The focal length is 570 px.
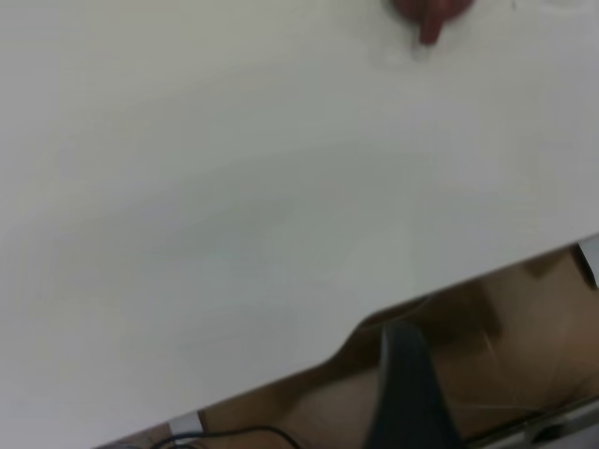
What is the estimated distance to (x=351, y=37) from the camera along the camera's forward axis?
0.566 meters

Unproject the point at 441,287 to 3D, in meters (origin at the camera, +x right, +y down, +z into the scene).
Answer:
(0.116, 0.048, 0.492)

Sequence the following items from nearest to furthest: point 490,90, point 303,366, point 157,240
point 303,366, point 157,240, point 490,90

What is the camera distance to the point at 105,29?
56.9 cm

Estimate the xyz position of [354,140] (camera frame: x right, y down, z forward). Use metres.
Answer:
(0.045, -0.085, 0.533)

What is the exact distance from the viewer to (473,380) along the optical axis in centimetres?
127.8

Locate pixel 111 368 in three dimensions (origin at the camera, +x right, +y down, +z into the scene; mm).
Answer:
(-158, 112, 472)

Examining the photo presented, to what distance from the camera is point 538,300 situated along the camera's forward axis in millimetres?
1329

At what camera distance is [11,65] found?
1.828 ft

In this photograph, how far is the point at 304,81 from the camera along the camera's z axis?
55.2cm

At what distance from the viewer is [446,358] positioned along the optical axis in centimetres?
129.1

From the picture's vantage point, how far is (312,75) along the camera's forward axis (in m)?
0.554

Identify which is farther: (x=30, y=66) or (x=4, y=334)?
(x=30, y=66)

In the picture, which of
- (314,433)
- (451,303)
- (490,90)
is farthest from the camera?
(451,303)

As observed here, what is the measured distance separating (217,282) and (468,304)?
3.136 ft

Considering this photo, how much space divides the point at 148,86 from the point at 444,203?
0.299m

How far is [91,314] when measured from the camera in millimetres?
485

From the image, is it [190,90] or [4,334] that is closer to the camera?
[4,334]

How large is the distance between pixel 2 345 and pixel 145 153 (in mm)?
202

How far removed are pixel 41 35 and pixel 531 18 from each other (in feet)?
1.581

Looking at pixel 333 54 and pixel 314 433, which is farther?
pixel 314 433

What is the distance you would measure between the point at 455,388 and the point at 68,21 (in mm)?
1058

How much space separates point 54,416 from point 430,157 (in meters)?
0.387
